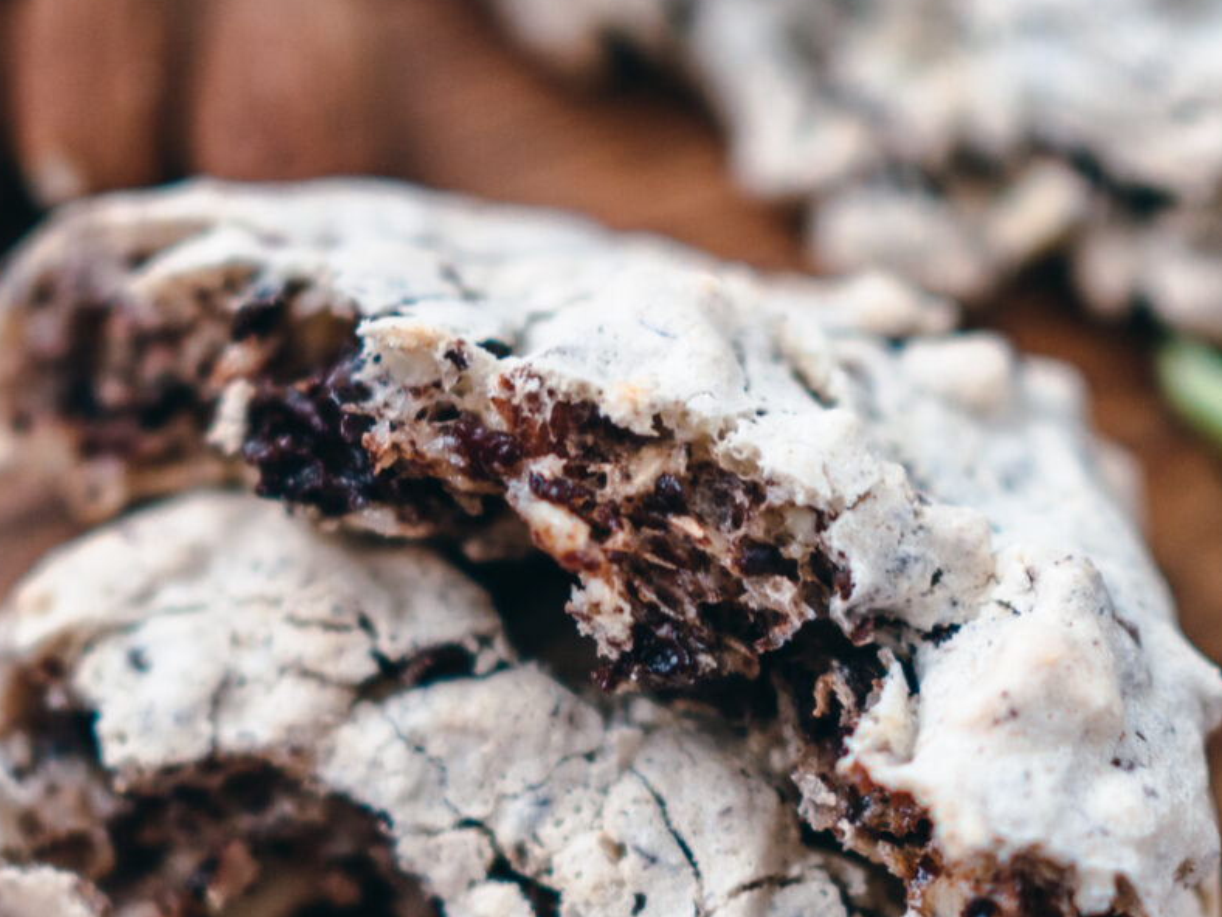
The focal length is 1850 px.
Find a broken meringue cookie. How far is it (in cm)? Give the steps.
Pixel: (698, 542)
Edges: (93, 204), (1215, 829)
Size in pixels = sqrt((1215 - 93)^2 + (829 - 204)^2) = 1284 px
True size ≈ 6.1 cm
Distance from the camera = focal length * true size / size in pixels = 1850 * 6.1 / 1284 = 8.8 cm
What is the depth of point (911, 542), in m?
0.09
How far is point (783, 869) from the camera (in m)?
0.09
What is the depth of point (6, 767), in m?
0.10
